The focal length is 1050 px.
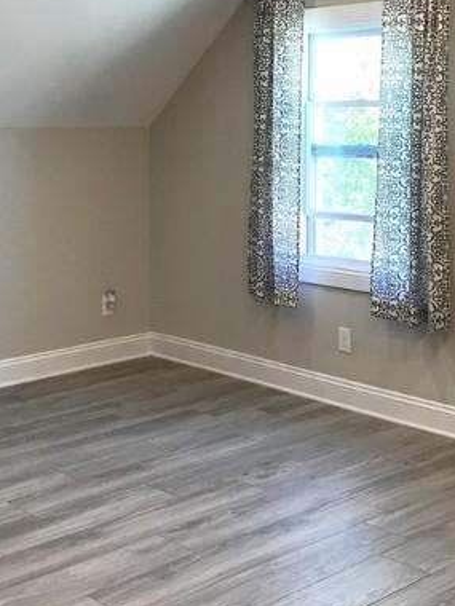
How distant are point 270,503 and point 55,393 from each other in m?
1.73

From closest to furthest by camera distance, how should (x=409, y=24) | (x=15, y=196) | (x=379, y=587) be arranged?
1. (x=379, y=587)
2. (x=409, y=24)
3. (x=15, y=196)

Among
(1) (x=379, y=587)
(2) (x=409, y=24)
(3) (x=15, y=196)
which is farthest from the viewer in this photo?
(3) (x=15, y=196)

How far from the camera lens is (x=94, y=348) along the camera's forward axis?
5841 millimetres

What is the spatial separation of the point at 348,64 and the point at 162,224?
1555 millimetres

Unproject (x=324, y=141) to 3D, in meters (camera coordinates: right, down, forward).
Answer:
(0.47, -0.78, 5.09)

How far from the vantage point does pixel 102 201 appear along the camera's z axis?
19.0 feet

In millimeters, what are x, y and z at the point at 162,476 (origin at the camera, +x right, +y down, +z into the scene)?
(-261, 681, 4186)

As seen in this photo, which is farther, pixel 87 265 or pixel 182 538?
pixel 87 265

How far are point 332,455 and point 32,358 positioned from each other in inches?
72.7

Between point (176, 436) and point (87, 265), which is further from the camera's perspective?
point (87, 265)

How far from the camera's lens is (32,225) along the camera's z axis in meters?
5.45

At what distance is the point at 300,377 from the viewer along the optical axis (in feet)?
17.4

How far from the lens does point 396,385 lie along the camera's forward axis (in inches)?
193

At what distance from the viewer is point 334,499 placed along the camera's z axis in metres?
3.97

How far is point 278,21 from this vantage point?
5001 millimetres

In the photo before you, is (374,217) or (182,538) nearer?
(182,538)

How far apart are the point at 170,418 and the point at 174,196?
1.49 m

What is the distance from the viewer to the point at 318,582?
332cm

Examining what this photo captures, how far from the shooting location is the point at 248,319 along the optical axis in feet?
18.2

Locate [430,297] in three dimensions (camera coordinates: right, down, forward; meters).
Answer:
(0.86, -0.03, 4.59)

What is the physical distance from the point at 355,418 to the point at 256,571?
1688 millimetres

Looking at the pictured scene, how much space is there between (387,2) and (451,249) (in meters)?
1.10
